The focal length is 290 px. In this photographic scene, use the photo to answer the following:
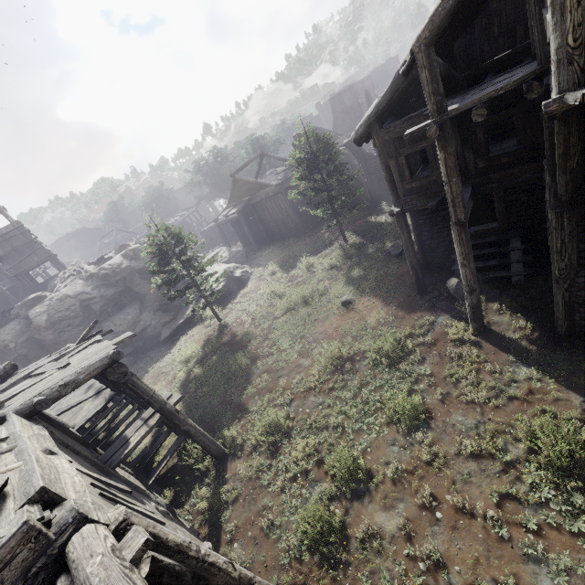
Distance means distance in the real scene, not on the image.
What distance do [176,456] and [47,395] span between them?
6.22 metres

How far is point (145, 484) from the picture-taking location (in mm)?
10570

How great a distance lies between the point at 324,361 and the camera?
1247 centimetres

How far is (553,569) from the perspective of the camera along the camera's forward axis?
5148 mm

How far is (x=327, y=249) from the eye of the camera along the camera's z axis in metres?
23.1

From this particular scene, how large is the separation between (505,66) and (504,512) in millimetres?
12345

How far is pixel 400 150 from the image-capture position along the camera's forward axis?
10359 millimetres

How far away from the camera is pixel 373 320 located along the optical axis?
1344 centimetres

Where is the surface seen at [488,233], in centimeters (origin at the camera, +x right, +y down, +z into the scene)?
(856, -257, 1277)

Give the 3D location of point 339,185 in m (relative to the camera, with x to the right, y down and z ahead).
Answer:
(3.21, -7.33, 19.95)

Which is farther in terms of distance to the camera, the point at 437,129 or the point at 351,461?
the point at 351,461

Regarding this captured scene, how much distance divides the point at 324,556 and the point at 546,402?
22.2 feet

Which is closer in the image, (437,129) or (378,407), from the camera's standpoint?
(437,129)

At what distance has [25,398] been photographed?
7.25 m

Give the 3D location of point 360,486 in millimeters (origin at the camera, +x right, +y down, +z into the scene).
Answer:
(1796, 5123, 7715)

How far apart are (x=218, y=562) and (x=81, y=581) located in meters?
2.60

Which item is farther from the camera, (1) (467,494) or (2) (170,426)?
(2) (170,426)

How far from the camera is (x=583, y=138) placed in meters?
5.18

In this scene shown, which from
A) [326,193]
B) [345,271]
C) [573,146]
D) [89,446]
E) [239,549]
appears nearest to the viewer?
[573,146]

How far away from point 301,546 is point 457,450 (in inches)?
181

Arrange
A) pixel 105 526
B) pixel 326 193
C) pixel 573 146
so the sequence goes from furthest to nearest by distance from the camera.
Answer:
pixel 326 193 → pixel 573 146 → pixel 105 526

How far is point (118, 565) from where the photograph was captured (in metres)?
2.81

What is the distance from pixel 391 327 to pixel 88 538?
37.8ft
